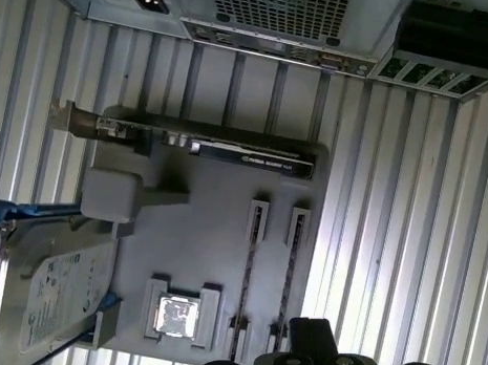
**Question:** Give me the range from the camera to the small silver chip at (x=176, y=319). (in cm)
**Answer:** 35.9

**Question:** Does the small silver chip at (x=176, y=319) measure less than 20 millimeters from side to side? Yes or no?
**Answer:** no

